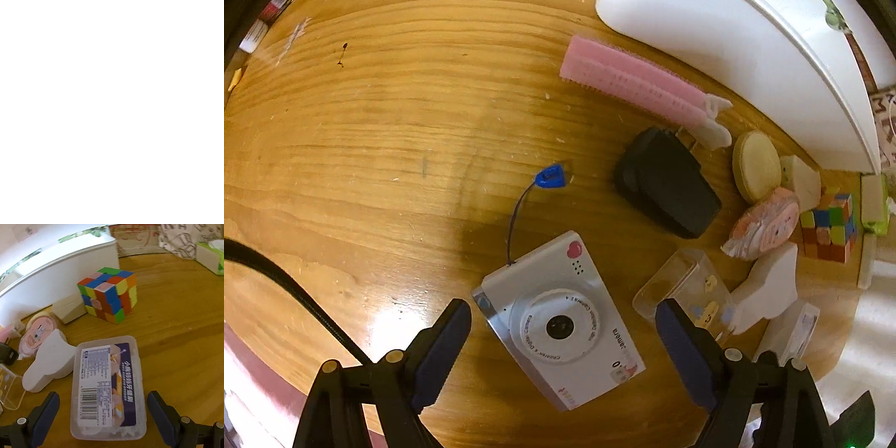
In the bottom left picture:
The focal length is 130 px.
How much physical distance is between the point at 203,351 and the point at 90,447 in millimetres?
165

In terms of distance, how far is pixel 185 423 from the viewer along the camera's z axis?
0.06 metres

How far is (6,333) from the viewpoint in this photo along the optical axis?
20.3cm

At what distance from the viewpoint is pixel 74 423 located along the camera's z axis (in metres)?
0.08

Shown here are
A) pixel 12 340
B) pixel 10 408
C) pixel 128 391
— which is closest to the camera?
pixel 128 391

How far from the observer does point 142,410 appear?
82mm

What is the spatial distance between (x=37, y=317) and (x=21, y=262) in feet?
1.12

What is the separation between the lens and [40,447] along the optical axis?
94mm

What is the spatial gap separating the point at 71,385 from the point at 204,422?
0.502 ft

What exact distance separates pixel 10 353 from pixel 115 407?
19.7cm

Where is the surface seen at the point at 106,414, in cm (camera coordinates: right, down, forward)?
(-0.4, 5.5, 8.3)

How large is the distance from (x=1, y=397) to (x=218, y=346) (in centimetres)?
28.9

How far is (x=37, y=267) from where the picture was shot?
361 millimetres

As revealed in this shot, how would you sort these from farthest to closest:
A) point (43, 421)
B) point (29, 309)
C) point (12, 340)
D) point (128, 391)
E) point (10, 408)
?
point (29, 309) > point (12, 340) > point (10, 408) > point (128, 391) > point (43, 421)

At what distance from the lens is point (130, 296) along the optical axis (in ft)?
0.57

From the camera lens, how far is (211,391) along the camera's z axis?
0.10 metres

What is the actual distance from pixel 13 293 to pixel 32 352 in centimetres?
13.5

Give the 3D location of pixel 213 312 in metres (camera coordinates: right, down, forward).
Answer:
(0.163, -0.046, 0.167)

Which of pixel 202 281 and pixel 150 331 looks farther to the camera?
pixel 202 281

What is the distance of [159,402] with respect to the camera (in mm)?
86

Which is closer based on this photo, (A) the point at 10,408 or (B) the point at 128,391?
(B) the point at 128,391

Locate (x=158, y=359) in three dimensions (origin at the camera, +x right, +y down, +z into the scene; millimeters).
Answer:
(51, 25, 139)

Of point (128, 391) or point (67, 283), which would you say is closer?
point (128, 391)
